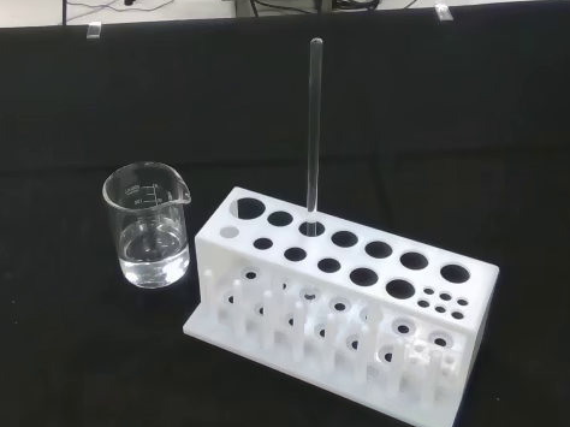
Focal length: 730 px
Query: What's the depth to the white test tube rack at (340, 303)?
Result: 56.3 cm
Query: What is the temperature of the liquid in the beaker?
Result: I can't tell the liquid's temperature from a photo.
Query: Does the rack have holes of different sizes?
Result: Yes, it does.
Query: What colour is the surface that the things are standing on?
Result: Black
